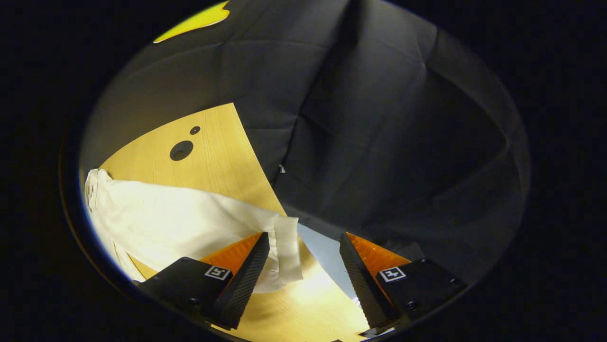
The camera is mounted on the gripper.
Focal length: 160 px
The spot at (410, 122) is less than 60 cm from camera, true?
Yes
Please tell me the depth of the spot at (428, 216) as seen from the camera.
~45 cm
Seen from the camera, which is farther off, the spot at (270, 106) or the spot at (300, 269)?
The spot at (270, 106)
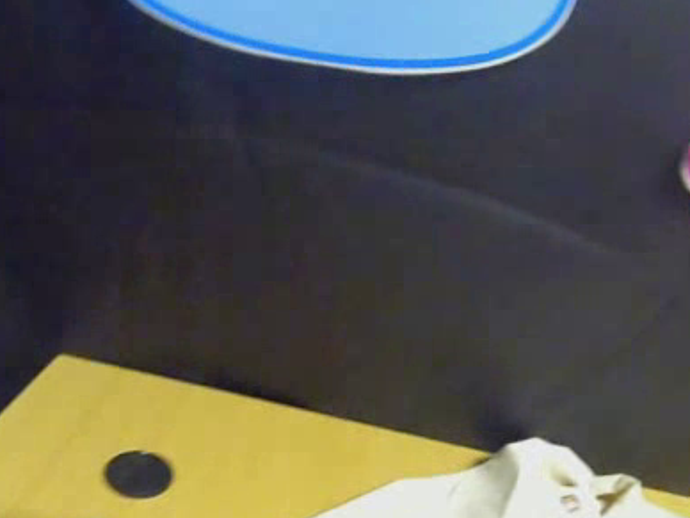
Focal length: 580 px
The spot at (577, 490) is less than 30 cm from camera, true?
No
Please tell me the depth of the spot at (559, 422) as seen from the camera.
~49 cm
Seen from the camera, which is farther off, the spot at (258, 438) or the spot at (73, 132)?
The spot at (258, 438)
